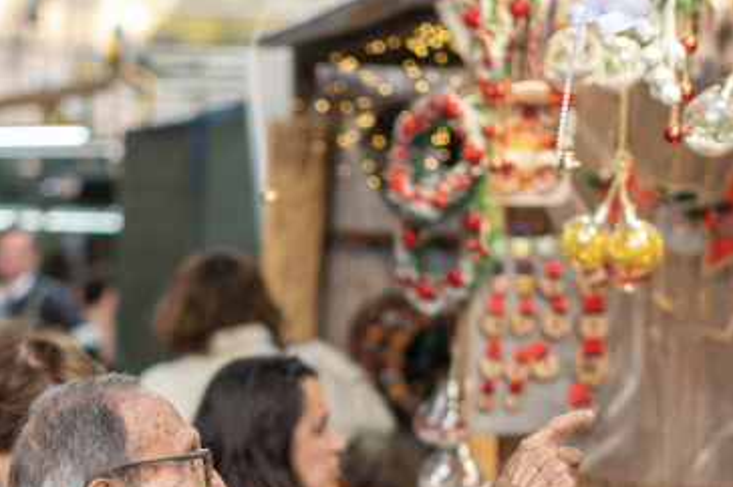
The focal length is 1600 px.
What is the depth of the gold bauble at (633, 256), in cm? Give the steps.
Edge pixels: (634, 218), (634, 284)
Physical size ≈ 13.4 cm
Size in the image = 284 − 218 = 66 px
Distance from the camera = focal length × physical size / size in the image = 1600 × 13.4 / 66 = 324.8 cm
